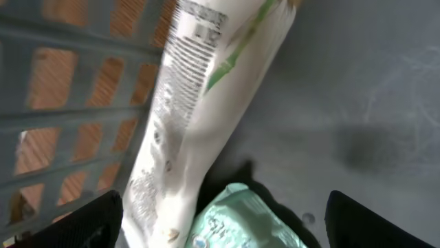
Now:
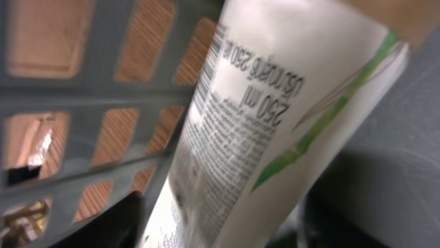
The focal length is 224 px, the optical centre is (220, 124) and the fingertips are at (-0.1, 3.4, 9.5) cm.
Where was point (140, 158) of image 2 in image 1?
[125, 107]
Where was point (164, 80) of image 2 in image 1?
[143, 40]
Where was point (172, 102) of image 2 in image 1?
[148, 60]
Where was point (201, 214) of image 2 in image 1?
[172, 122]
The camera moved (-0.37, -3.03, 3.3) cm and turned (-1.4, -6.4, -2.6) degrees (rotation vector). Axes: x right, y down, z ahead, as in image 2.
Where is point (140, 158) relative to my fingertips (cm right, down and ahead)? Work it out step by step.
In image 1: (125, 107)
Lens distortion: small
Corrected for the turn = (125, 107) rotated by (1.4, 6.4, 2.6) degrees = (154, 99)
Shift in y = 99 - 158 = -59 px
Pixels from centre = 99 - 124 = -25 px
Depth = (focal length * move down - pixels from centre * move ahead) / shift = (224 * (-3.03) - (-25) * 3.3) / (-59) = (-678.72 - (-82.5)) / (-59) = -596.22 / (-59) = 10.1 cm
Right of the camera = (x - centre x) * depth / focal length = (140 - 220) * 10.1 / 224 = -3.6 cm
Down from the camera = (y - centre y) * depth / focal length = (158 - 124) * 10.1 / 224 = 1.5 cm
From the fingertips = (right, down, depth) - fingertips = (-3.6, 1.5, 10.1) - (-0.1, 3.4, 9.5) = (-3.5, -1.9, 0.6) cm
Between the fingers? maybe
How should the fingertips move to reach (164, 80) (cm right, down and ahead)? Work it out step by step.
In image 1: (143, 40)
Lens distortion: small
Corrected for the turn = (143, 40) rotated by (1.4, 6.4, 2.6) degrees = (173, 34)
Shift in y = 34 - 80 = -46 px
Pixels from centre = 34 - 124 = -90 px
Depth = (focal length * move down - pixels from centre * move ahead) / shift = (224 * (-3.03) - (-90) * 3.3) / (-46) = (-678.72 - (-297)) / (-46) = -381.72 / (-46) = 8.3 cm
Right of the camera = (x - centre x) * depth / focal length = (164 - 220) * 8.3 / 224 = -2.1 cm
Down from the camera = (y - centre y) * depth / focal length = (80 - 124) * 8.3 / 224 = -1.6 cm
From the fingertips = (right, down, depth) - fingertips = (-2.1, -1.6, 8.3) - (-0.1, 3.4, 9.5) = (-2.0, -5.0, -1.2) cm
Between the fingers? no
